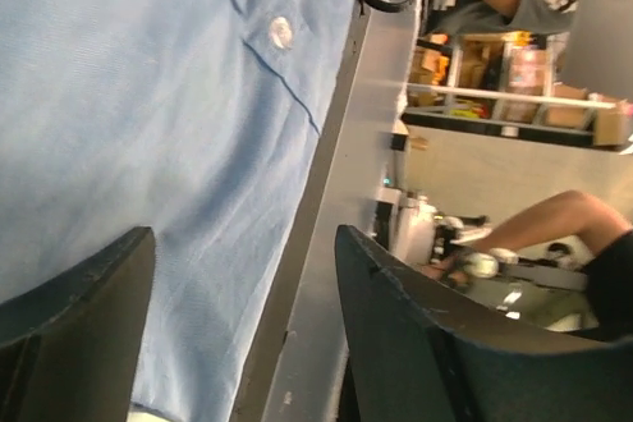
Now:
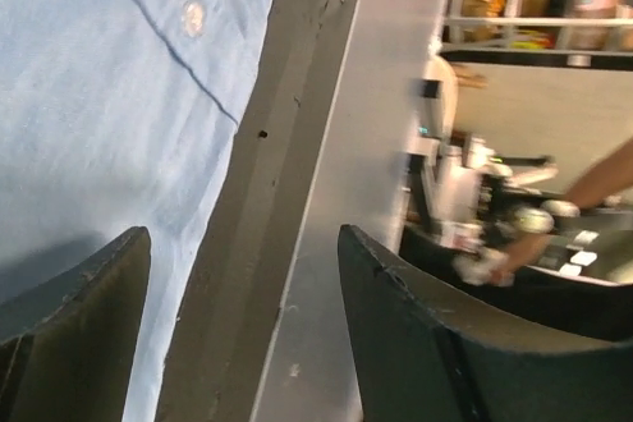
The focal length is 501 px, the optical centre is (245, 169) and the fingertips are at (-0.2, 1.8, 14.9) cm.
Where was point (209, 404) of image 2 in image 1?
[231, 419]
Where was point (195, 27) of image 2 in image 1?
[283, 40]
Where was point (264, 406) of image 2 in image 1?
out of view
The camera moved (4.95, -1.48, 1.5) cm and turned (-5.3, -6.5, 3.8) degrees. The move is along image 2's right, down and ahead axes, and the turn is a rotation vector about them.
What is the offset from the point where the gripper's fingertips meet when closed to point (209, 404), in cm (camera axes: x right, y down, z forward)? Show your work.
In image 1: (231, 419)
Lens distortion: small
Corrected for the turn = (231, 419) rotated by (5.3, 6.5, -3.8) degrees = (302, 363)
Shift in x = 302 - 209 = 93 px
Pixels from centre = 302 - 245 = 57 px
Depth = (focal length · move right - pixels from centre · move ahead) / shift = (501 · 4.95 - 57 · 1.5) / 93 = (2479.95 - 85.5) / 93 = 2394.45 / 93 = 25.7 cm
Right of the camera ≈ -1.9 cm
Down from the camera ≈ 12.2 cm
From the fingertips = (right, down, depth) - fingertips = (-1.9, 12.2, 25.7) - (-0.2, 1.8, 14.9) = (-1.7, 10.4, 10.8) cm
Between the fingers? no
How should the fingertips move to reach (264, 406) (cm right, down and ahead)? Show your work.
In image 1: out of view, so can't triangulate
Estimated depth ≈ 32.2 cm
Right of the camera ≈ 1.2 cm
Down from the camera ≈ 15.4 cm
From the fingertips = (right, down, depth) - fingertips = (1.2, 15.4, 32.2) - (-0.2, 1.8, 14.9) = (1.4, 13.6, 17.3) cm
Between the fingers? no
